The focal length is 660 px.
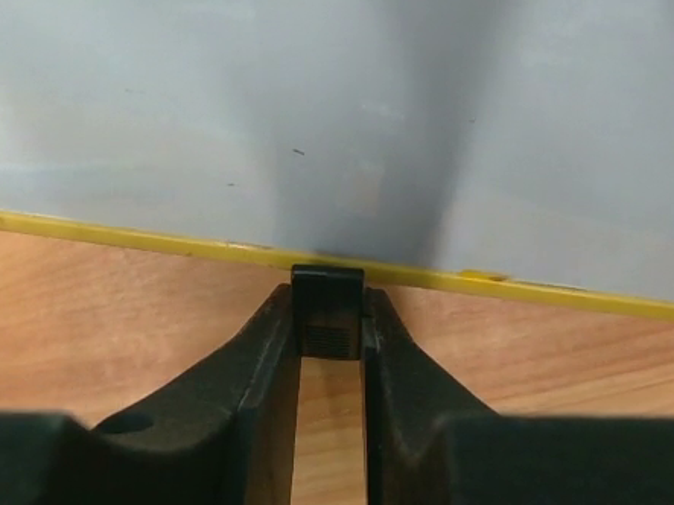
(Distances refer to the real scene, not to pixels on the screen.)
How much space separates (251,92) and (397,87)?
1.30 inches

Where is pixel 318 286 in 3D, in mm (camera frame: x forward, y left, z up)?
(140, 4, -7)

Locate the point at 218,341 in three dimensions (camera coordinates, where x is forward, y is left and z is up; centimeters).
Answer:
(15.4, 2.7, -2.0)

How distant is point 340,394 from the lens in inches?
6.09

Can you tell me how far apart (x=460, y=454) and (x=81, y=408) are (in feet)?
0.465

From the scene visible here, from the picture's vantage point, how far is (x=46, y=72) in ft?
0.488

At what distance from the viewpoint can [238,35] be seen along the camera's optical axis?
14.6 centimetres

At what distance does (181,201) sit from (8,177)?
1.60 inches

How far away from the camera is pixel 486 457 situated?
0.111ft

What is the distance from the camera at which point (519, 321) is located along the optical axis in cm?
15.1

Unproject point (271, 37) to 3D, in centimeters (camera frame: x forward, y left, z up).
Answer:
(14.6, 1.5, 4.9)

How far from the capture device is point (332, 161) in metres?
0.148

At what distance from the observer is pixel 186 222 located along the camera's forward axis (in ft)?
0.496

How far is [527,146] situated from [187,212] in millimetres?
79

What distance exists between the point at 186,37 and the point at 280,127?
2.9 cm

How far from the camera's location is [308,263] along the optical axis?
0.147 meters

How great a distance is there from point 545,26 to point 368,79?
0.136 feet

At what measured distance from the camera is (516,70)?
14.4 cm
